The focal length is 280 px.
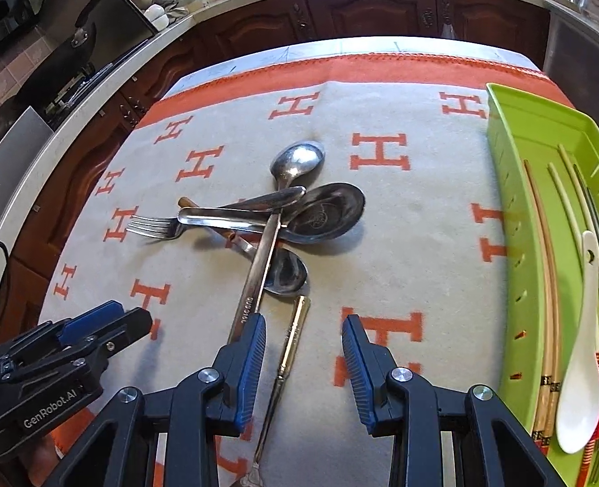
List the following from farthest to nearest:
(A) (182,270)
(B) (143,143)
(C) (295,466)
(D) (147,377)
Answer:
(B) (143,143) → (A) (182,270) → (D) (147,377) → (C) (295,466)

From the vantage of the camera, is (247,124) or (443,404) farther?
(247,124)

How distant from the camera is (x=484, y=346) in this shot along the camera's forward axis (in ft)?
0.387

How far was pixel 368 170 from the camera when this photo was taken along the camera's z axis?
0.650 feet

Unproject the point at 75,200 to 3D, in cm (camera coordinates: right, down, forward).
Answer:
(-43.0, -8.8, 39.3)

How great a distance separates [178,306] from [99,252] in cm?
15.2

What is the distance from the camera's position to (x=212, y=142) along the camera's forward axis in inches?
10.84

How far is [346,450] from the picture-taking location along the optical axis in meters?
0.111

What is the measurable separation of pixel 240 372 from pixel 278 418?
7.2cm

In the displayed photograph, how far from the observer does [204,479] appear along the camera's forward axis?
4.0cm

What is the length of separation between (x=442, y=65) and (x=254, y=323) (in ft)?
1.185

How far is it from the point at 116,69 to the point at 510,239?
2.360ft

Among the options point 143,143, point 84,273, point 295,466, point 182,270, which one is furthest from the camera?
point 143,143

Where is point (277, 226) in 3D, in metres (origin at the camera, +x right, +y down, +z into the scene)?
(-0.015, -0.011, 0.182)

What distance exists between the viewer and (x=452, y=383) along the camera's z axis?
11.4 centimetres

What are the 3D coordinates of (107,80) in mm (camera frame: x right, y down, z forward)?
(-401, -347, 395)

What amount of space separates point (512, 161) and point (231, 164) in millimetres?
227

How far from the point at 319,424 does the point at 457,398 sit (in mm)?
83

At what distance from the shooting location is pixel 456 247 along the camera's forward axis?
151mm

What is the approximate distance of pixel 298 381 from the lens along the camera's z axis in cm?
13.7

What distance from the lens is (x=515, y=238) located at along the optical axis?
0.123 meters

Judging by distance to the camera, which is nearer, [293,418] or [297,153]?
[293,418]

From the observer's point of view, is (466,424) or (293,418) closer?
(466,424)
